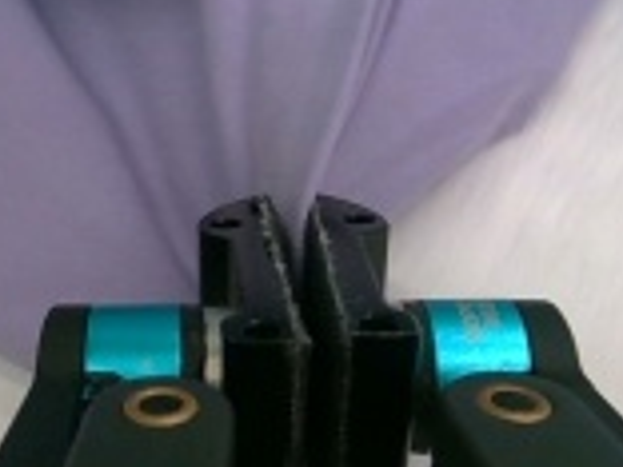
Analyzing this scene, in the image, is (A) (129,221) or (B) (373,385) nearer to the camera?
(B) (373,385)

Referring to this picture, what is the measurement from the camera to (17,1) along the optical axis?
0.427ft

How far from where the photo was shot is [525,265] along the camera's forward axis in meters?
0.125

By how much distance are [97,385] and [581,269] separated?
7.3cm

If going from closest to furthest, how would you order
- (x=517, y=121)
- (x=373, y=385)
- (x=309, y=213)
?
(x=373, y=385), (x=309, y=213), (x=517, y=121)

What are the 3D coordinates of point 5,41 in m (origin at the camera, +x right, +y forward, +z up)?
(-0.045, 0.128, 0.028)

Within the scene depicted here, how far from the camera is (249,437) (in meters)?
0.081

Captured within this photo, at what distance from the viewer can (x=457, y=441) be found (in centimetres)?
6.9

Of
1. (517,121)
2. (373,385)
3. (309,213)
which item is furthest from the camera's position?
(517,121)

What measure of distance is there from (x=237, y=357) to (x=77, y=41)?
0.070 meters

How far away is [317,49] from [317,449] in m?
0.062

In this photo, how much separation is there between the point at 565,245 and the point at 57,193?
7.1 cm

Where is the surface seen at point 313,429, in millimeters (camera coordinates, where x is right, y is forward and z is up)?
(0, 89, -20)

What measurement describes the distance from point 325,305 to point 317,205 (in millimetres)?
18

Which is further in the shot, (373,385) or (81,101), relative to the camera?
(81,101)

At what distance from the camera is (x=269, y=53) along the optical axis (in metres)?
0.127

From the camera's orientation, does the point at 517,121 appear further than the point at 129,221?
Yes

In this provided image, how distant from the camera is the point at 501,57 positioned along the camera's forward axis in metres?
0.133

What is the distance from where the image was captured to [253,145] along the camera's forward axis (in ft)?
0.389

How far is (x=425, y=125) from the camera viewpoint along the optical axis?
0.403 ft

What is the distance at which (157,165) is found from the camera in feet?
0.384

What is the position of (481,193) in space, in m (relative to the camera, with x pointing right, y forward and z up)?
(0.024, 0.128, 0.005)

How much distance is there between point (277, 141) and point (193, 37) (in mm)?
23
